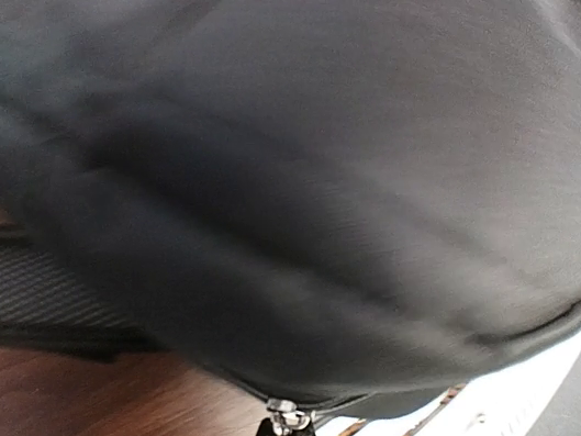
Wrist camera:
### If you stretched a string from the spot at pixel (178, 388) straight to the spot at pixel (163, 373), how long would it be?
About 1.2 cm.

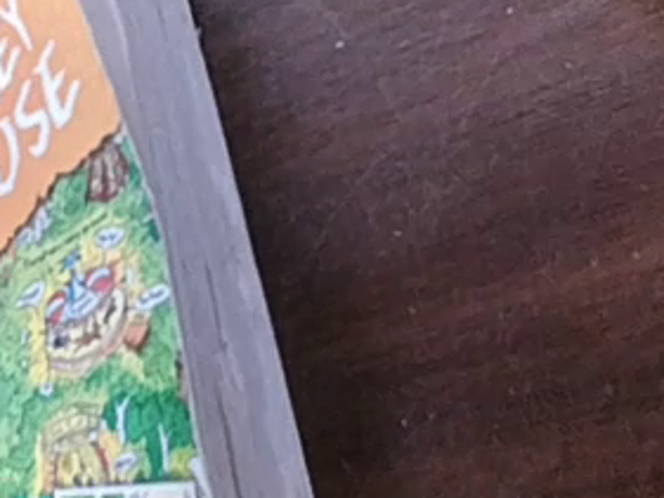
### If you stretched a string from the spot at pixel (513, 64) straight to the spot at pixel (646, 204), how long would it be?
About 3.6 cm.

